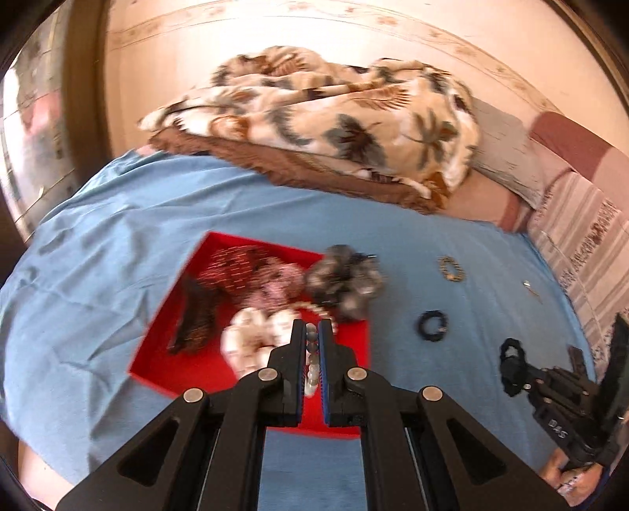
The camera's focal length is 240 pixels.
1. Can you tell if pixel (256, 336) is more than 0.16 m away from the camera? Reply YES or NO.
YES
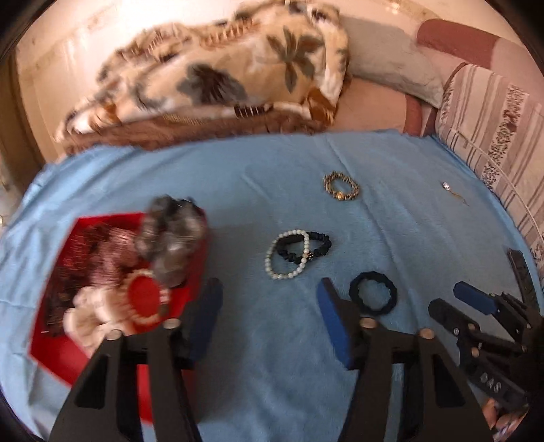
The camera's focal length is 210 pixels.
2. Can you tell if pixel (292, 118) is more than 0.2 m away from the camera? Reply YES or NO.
YES
